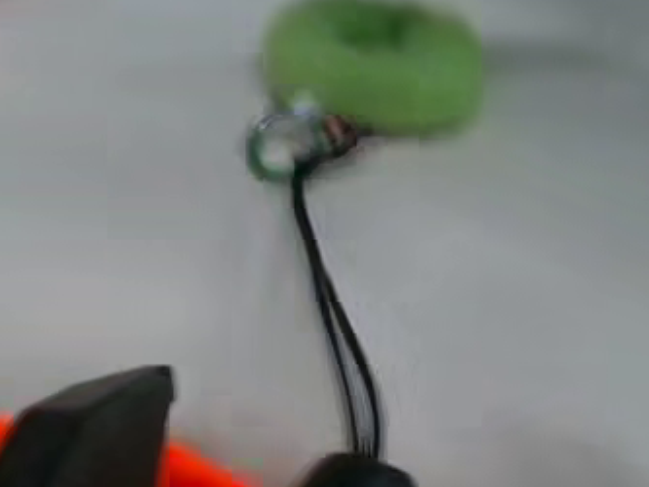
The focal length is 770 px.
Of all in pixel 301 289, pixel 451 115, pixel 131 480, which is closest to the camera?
pixel 131 480

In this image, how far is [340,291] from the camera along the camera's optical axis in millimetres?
162

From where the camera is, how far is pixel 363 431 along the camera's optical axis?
0.435 ft

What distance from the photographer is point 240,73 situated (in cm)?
24.4

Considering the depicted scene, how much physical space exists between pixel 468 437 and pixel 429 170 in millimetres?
84

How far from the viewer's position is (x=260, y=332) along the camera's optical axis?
15.4 centimetres

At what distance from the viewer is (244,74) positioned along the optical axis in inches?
9.55

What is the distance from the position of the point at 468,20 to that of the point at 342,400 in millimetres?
163

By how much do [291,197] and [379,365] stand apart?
0.060 m

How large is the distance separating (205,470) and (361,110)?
0.123m

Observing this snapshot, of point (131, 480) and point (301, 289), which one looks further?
point (301, 289)

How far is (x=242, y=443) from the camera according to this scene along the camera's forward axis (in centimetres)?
13.3

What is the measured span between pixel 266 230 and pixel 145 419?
92 mm

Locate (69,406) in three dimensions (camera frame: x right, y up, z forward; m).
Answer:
(-0.026, -0.017, 0.078)

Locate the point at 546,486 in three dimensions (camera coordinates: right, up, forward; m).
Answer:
(0.035, -0.038, 0.117)

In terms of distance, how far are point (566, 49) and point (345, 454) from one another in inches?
6.53

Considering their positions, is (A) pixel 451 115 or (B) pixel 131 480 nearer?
(B) pixel 131 480

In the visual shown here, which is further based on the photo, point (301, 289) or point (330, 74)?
point (330, 74)

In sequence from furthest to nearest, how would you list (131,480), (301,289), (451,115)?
(451,115)
(301,289)
(131,480)

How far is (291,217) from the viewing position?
18.5 centimetres

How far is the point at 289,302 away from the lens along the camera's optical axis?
161mm

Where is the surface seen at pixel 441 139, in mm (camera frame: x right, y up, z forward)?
(31, 27, 206)

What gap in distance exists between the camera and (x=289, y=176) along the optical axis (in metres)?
0.198
